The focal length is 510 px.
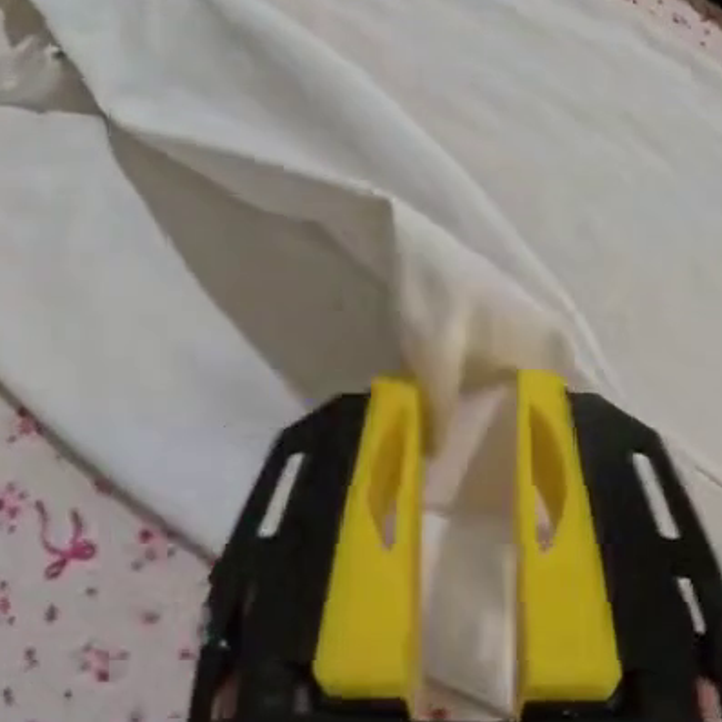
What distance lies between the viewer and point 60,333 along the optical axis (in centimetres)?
18.4

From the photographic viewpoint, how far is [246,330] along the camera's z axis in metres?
0.186

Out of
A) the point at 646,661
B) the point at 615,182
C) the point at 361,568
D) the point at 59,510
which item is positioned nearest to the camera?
the point at 646,661

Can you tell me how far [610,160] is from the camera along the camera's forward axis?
0.706 feet

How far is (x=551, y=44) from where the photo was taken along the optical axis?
0.240 metres

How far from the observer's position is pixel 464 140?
0.214 metres

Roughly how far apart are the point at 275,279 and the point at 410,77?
123mm

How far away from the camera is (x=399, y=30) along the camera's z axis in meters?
0.235

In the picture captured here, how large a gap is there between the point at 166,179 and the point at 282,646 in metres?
0.191

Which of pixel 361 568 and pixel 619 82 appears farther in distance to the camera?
pixel 619 82

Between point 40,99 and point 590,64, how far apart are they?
0.287m

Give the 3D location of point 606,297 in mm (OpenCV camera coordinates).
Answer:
(102, -28, 195)

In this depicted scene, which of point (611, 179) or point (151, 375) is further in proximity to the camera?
point (611, 179)

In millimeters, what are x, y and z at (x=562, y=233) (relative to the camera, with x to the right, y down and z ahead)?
(85, -56, 203)

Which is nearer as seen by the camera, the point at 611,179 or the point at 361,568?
the point at 361,568

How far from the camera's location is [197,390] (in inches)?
7.07

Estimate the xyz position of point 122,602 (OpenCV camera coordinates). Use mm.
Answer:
(-90, 85, 166)

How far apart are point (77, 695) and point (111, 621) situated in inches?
1.43

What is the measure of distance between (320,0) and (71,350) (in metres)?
0.213

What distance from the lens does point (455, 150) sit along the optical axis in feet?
0.696

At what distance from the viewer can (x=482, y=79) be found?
226 millimetres

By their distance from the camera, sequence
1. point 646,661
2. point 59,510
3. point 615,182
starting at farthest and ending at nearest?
1. point 615,182
2. point 59,510
3. point 646,661

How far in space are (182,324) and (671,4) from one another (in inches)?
15.08
